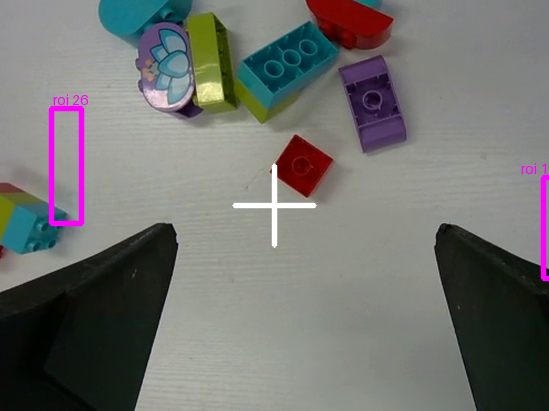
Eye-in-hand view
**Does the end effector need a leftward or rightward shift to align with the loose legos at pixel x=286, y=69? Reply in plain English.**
From the hand's current position, the loose legos at pixel x=286, y=69 is to the left.

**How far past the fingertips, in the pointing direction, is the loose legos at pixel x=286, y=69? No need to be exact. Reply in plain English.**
The axial distance from the jaws to the loose legos at pixel x=286, y=69 is 157mm.

